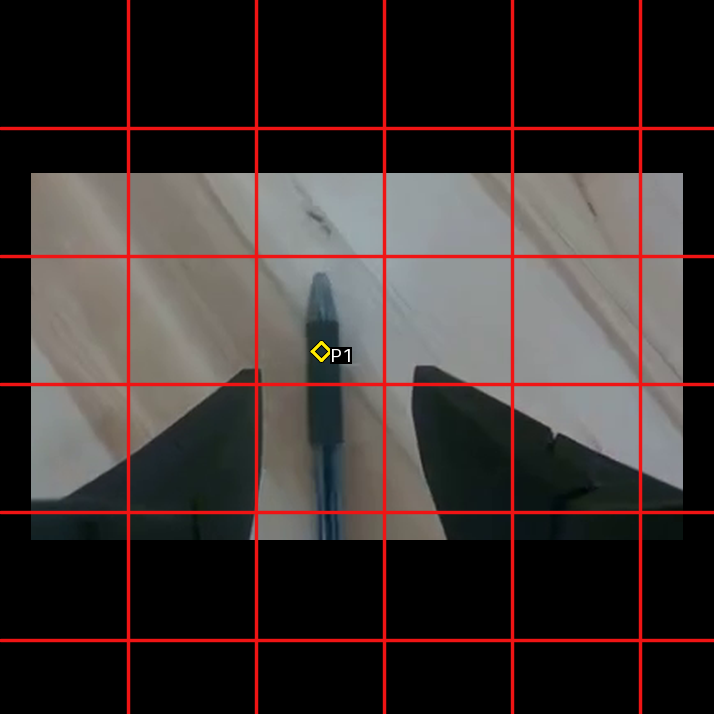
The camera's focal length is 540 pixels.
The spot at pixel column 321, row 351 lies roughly 6.2cm from the fingertips.
